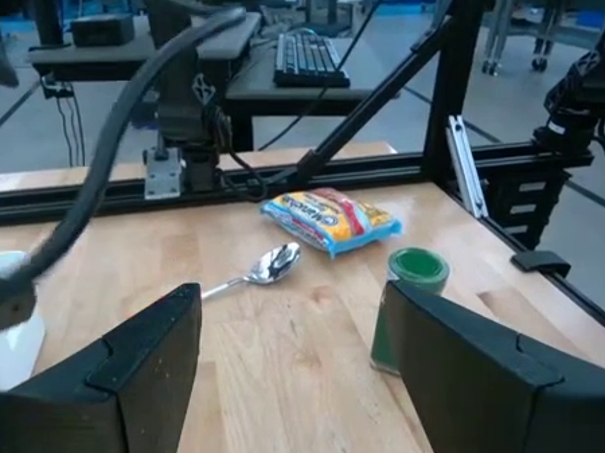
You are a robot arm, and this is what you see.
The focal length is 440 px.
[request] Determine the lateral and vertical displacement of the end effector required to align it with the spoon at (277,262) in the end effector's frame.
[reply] 19 mm to the right and 153 mm down
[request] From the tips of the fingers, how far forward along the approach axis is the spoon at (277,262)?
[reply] 338 mm
